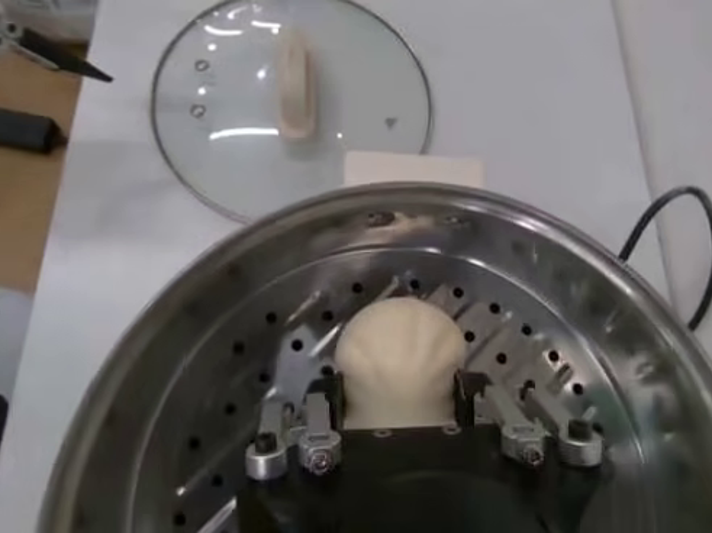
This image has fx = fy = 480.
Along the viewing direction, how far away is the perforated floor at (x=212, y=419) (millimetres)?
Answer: Roughly 255 millimetres.
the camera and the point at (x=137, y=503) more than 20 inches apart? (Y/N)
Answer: N.
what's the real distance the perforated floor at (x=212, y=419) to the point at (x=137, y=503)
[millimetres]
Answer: Roughly 50 millimetres.
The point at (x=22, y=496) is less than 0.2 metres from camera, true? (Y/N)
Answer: N.
